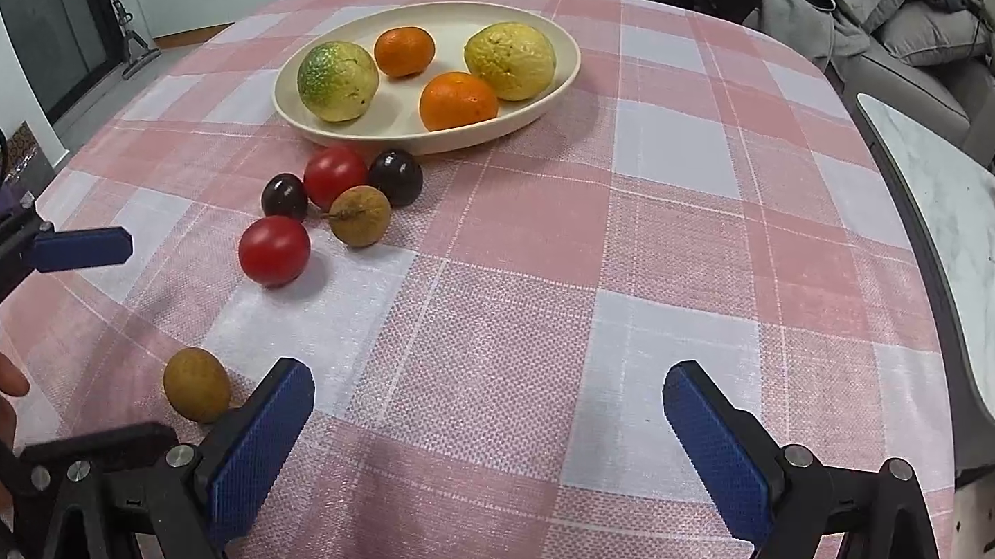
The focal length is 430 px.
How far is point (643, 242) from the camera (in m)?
0.18
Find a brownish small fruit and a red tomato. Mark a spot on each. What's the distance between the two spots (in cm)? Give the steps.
Brownish small fruit: at (359, 217), depth ≈ 16.4 cm
Red tomato: at (274, 248), depth ≈ 15.1 cm
Gap in the image plane ≈ 3.4 cm
Depth gap = 16.4 - 15.1 = 1.3 cm
Total distance = sqrt(gap in the image plane^2 + depth gap^2) = sqrt(3.4^2 + 1.3^2) = 3.6 cm
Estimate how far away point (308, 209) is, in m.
0.19
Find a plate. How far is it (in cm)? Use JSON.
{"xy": [390, 124], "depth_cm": 23.1}
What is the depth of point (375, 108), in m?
0.24
